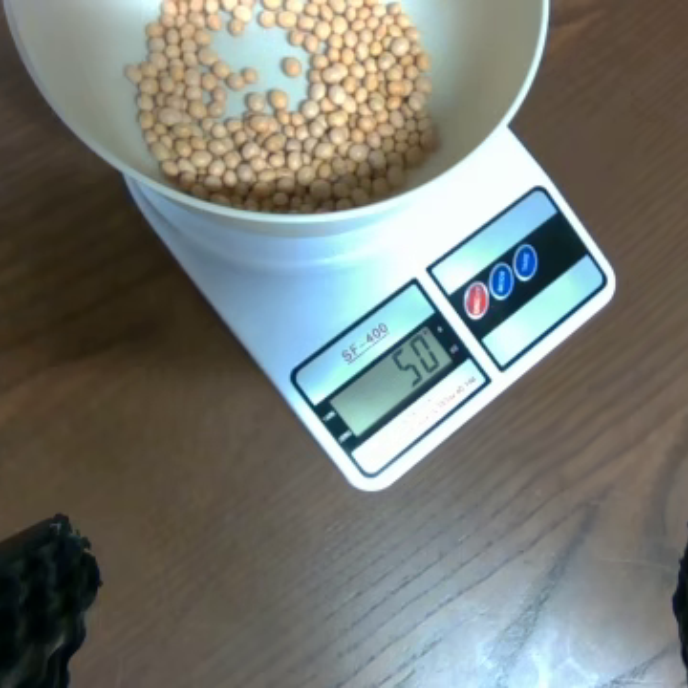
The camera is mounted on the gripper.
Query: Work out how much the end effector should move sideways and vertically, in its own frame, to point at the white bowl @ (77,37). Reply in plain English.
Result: Move 0.105 m left and 0.074 m up.
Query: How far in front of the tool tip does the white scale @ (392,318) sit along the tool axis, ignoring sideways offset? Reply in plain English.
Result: I'd say 0.168 m.
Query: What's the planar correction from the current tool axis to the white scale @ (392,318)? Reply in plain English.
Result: Shift 0.001 m right and 0.032 m down.
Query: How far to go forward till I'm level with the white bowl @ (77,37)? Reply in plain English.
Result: 0.160 m along the approach axis.
